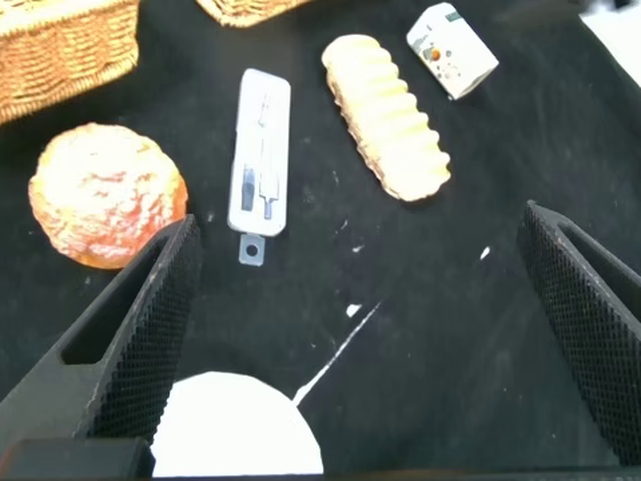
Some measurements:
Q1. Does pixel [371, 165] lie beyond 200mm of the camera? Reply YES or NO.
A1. YES

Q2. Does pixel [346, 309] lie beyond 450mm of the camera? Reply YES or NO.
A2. NO

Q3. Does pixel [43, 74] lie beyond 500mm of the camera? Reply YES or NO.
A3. NO

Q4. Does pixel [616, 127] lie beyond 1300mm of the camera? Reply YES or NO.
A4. NO

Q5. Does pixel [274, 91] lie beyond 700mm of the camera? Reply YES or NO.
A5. NO

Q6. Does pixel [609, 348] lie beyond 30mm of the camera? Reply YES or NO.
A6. YES

